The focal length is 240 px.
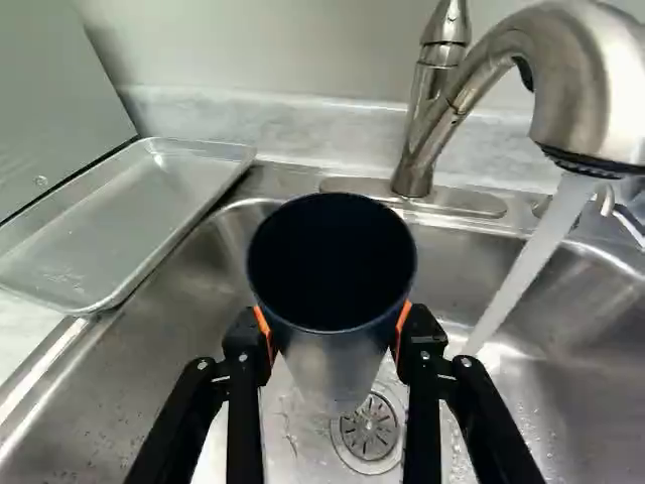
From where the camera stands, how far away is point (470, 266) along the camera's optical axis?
1.094 ft

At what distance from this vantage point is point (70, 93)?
1.043ft

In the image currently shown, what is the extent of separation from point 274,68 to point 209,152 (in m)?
0.178

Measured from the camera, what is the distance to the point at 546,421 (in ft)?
1.026

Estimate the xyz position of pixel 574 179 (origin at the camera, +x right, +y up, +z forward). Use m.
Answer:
(0.102, 0.030, 0.098)

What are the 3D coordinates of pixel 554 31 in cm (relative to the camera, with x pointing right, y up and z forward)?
(9.4, 9.4, 9.6)

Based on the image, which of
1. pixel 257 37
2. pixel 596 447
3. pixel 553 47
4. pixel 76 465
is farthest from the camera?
pixel 257 37

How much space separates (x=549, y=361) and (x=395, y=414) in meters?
0.238

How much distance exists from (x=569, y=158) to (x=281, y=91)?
41.0 centimetres

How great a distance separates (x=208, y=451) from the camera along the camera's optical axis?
31.6cm

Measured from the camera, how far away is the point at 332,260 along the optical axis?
0.166 metres

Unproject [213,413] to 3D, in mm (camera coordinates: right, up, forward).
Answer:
(-59, -80, 117)

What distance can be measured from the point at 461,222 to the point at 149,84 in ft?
1.867

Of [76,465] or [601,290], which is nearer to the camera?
[76,465]

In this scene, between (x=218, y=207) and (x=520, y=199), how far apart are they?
1.415ft

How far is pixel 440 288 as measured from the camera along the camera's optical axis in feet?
1.217

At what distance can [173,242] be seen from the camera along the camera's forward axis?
0.266 metres

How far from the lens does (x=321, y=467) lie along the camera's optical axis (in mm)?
311

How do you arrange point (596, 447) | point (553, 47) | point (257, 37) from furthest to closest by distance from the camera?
point (257, 37) → point (596, 447) → point (553, 47)

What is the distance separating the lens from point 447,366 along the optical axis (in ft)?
0.396

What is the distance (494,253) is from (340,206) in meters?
0.268

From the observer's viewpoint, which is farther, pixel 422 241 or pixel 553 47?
pixel 422 241

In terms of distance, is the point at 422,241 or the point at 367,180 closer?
the point at 422,241
